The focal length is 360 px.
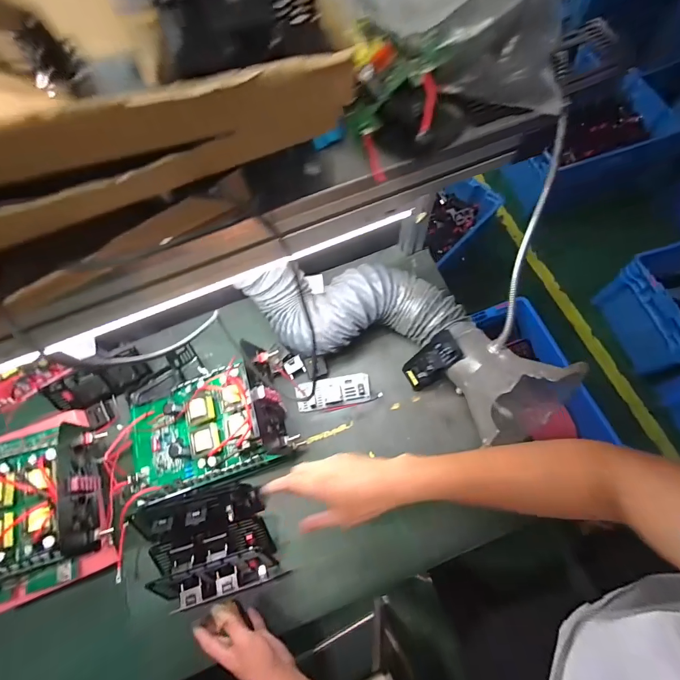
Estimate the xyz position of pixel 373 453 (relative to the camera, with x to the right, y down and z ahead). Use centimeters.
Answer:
(6.1, 21.1, 67.5)

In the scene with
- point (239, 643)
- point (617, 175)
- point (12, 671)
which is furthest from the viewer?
point (617, 175)

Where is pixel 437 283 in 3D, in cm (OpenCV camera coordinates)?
(21.5, -12.5, 80.3)

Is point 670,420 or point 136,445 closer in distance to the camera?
point 136,445

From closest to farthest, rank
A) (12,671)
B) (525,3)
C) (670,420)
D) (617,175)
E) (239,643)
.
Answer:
1. (525,3)
2. (239,643)
3. (12,671)
4. (670,420)
5. (617,175)

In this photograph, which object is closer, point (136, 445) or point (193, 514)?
point (193, 514)

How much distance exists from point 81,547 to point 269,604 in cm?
30.7

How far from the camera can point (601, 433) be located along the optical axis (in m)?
1.111

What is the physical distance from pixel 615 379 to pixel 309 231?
152.4cm

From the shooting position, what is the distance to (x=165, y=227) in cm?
28.0

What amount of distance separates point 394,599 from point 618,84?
7.276 ft

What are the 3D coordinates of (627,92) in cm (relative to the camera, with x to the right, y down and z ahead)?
(122.1, -105.2, 154.9)

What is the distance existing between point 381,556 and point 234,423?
1.202ft

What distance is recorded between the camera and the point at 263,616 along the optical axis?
601 mm

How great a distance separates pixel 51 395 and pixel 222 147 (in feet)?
2.311

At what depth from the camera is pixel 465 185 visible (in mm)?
1458

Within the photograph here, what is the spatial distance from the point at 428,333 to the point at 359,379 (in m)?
0.160

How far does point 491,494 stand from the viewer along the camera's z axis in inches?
14.91

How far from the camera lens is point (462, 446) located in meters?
0.665

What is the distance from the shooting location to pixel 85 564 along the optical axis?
0.596 meters

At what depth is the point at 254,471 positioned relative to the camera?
0.665 meters

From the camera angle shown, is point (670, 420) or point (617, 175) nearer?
point (670, 420)

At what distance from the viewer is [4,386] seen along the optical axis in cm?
72.3
